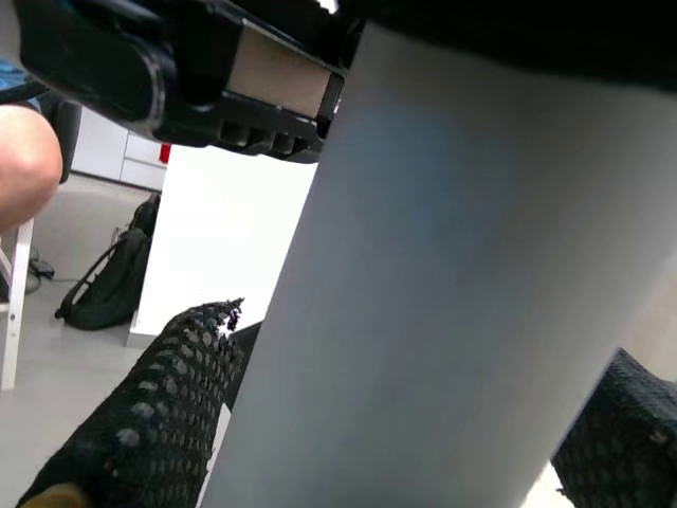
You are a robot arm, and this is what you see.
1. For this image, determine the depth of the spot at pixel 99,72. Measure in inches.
3 in
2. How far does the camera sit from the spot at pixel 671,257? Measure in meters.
0.06 m
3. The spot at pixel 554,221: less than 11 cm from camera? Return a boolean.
true
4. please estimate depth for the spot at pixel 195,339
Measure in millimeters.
73 mm
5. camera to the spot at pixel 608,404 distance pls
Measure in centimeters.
7 cm
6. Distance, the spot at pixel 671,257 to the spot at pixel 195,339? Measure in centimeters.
7 cm
